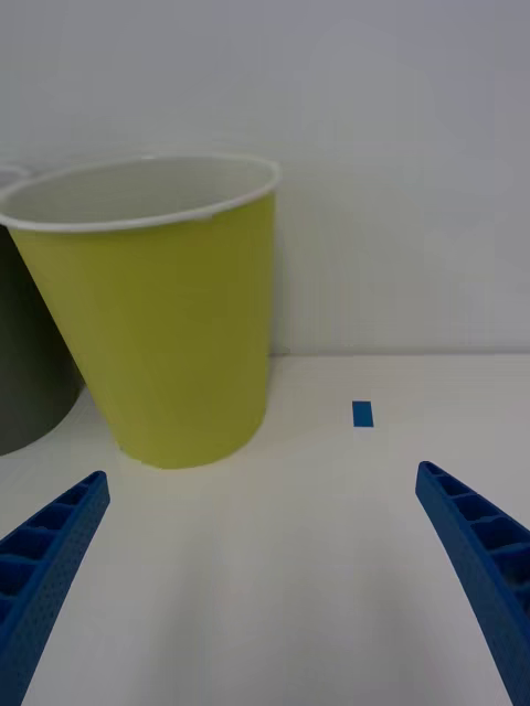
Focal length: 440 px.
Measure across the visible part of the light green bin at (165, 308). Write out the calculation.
True size ~ 27.5 cm
Edge pixels: (140, 158), (140, 460)
Size in the image = 460 - 158 = 302 px
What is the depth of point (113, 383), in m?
0.32
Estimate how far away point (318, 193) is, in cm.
41.7
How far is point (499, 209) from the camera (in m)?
0.41
